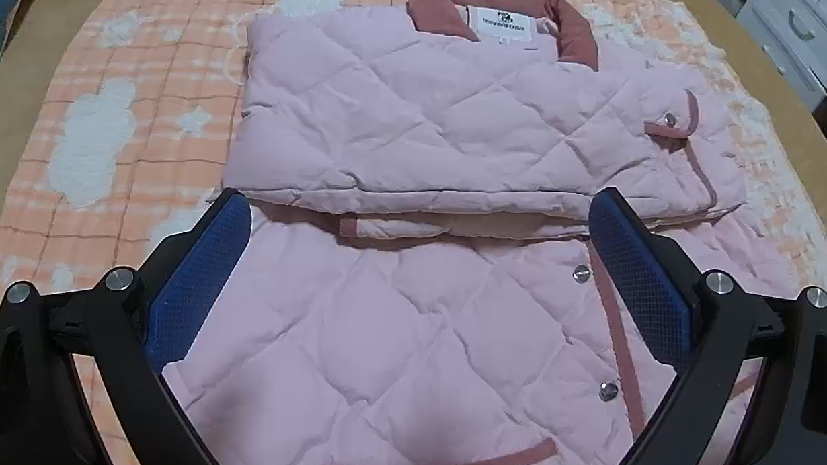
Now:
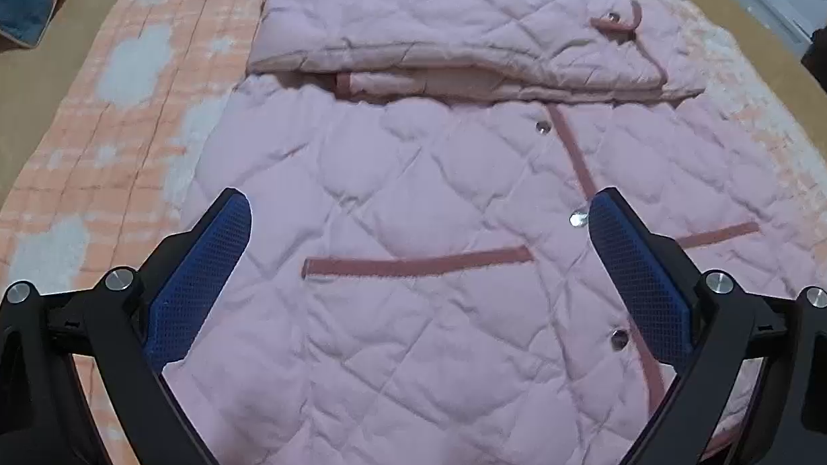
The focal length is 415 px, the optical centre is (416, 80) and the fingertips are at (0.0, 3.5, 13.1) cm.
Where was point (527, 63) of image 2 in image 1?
[576, 203]
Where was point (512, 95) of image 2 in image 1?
[552, 235]
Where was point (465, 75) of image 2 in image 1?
[502, 220]
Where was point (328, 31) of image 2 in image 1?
[328, 153]
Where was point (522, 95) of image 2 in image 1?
[563, 235]
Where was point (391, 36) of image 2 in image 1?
[414, 177]
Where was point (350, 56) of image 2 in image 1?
[358, 200]
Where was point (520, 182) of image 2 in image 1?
[552, 359]
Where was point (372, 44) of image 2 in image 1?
[388, 188]
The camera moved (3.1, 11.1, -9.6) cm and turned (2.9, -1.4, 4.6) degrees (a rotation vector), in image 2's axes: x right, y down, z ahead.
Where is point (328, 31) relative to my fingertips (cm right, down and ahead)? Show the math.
Match in image 1: (328, 153)
Lens distortion: small
Corrected for the turn = (328, 153) rotated by (-2.9, 1.4, -4.6) degrees = (345, 181)
Shift in y = 181 - 31 = 150 px
Pixels from centre = 181 - 80 = 101 px
Depth = (focal length * move down - pixels from centre * move ahead) / shift = (415 * 11.1 - 101 * (-9.6)) / 150 = (4606.5 - (-969.6)) / 150 = 5576.1 / 150 = 37.2 cm
Right of the camera ~ -8.0 cm
Down from the camera ~ -4.6 cm
From the fingertips = (right, down, depth) - fingertips = (-8.0, -4.6, 37.2) - (0.0, 3.5, 13.1) = (-8.0, -8.1, 24.1) cm
Between the fingers? no
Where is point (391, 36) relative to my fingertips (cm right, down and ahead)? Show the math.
Match in image 1: (414, 177)
Lens distortion: small
Corrected for the turn = (414, 177) rotated by (-2.9, 1.4, -4.6) degrees = (433, 199)
Shift in y = 199 - 36 = 163 px
Pixels from centre = 199 - 80 = 119 px
Depth = (focal length * move down - pixels from centre * move ahead) / shift = (415 * 11.1 - 119 * (-9.6)) / 163 = (4606.5 - (-1142.4)) / 163 = 5748.9 / 163 = 35.3 cm
Right of the camera = (x - centre x) * depth / focal length = (391 - 416) * 35.3 / 415 = -2.1 cm
Down from the camera = (y - centre y) * depth / focal length = (36 - 80) * 35.3 / 415 = -3.7 cm
From the fingertips = (right, down, depth) - fingertips = (-2.1, -3.7, 35.3) - (0.0, 3.5, 13.1) = (-2.1, -7.2, 22.2) cm
Between the fingers? no
